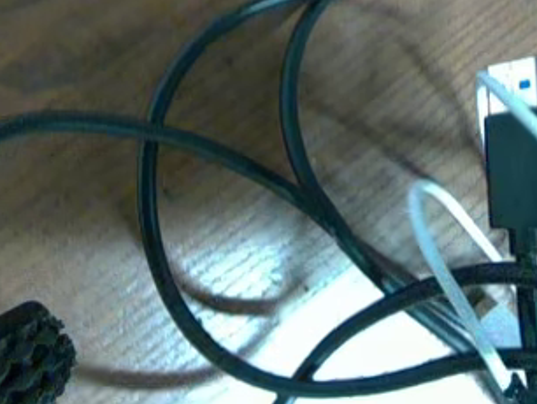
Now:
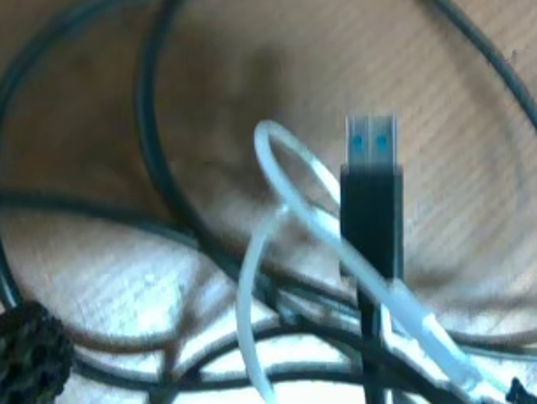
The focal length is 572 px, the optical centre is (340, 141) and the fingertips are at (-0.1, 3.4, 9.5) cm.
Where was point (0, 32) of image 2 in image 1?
[156, 36]
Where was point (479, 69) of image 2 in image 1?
out of view
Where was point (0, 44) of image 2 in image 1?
[156, 46]
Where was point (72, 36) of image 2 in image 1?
[222, 38]
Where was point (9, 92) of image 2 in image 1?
[180, 75]
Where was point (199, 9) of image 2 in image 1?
[341, 13]
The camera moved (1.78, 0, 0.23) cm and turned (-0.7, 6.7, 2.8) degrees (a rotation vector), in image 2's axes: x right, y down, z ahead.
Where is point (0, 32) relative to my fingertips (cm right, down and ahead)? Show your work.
Match in image 1: (156, 36)
Lens distortion: small
Corrected for the turn = (156, 36) rotated by (0.7, -6.7, -2.8) degrees = (73, 35)
Parallax in x = 73 − 0 = 73 px
Pixels from centre = 73 − 340 = -267 px
Depth = (focal length × move right − pixels from centre × move ahead) ÷ parallax = (572 × 1.78 − (-267) × 0.23) ÷ 73 = (1018.16 − (-61.41)) ÷ 73 = 1079.57 ÷ 73 = 14.8 cm
Right of the camera = (x − centre x) × depth ÷ focal length = (0 − 340) × 14.8 ÷ 572 = -8.8 cm
Down from the camera = (y − centre y) × depth ÷ focal length = (32 − 141) × 14.8 ÷ 572 = -2.8 cm
From the fingertips = (right, down, depth) − fingertips = (-8.8, -2.8, 14.8) − (-0.1, 3.4, 9.5) = (-8.7, -6.2, 5.3) cm
Between the fingers? no
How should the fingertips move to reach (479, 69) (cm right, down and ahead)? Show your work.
Match in image 1: out of view, so can't triangulate
Depth by eye ≈ 19.2 cm
Right of the camera = (x − centre x) × depth ÷ focal length = (479 − 340) × 19.2 ÷ 572 = 4.7 cm
Down from the camera = (y − centre y) × depth ÷ focal length = (69 − 141) × 19.2 ÷ 572 = -2.4 cm
From the fingertips = (right, down, depth) − fingertips = (4.7, -2.4, 19.2) − (-0.1, 3.4, 9.5) = (4.8, -5.8, 9.7) cm
Between the fingers? no
